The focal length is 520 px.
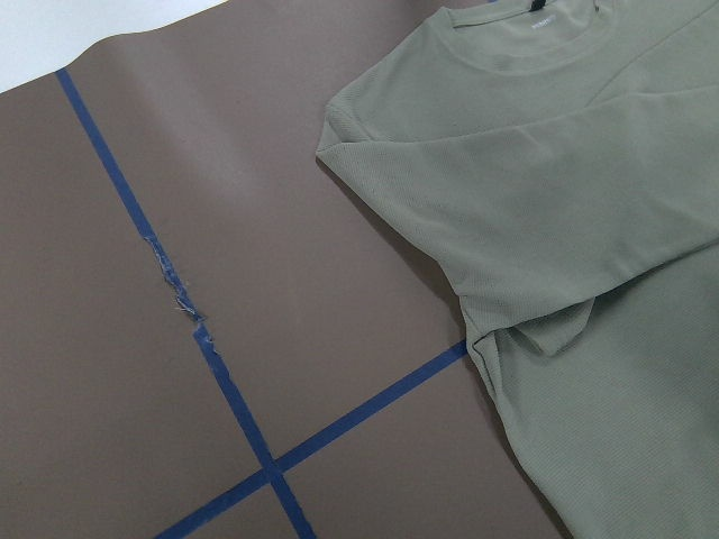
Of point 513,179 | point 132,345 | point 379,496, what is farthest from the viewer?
point 513,179

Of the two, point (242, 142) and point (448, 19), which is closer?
point (242, 142)

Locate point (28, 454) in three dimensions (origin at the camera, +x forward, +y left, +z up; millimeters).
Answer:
(345, 220, -120)

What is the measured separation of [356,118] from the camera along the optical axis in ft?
1.50

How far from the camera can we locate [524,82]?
480mm

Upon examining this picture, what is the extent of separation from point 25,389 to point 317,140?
289 mm

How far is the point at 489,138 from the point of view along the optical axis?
45.5 cm

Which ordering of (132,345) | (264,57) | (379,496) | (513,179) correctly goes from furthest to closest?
(264,57), (513,179), (132,345), (379,496)

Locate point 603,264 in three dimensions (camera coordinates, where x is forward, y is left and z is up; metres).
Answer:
(0.400, -0.187, 0.006)

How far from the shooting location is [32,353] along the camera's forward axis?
371mm

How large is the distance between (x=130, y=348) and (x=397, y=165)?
0.25 meters

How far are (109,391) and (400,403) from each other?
202 mm

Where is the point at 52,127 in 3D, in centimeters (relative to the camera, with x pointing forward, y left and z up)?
(44.5, 26.3, 12.4)

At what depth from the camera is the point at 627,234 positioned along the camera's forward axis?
416 mm

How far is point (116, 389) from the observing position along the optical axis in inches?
14.28

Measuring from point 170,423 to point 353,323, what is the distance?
14.3 centimetres

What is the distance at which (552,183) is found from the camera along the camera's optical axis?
0.44 metres

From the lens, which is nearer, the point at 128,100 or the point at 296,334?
the point at 296,334

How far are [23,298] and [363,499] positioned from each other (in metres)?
0.29

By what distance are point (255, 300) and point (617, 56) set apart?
0.41 metres

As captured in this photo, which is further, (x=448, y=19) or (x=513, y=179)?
(x=448, y=19)

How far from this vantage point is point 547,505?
342 millimetres

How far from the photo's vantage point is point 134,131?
446 millimetres
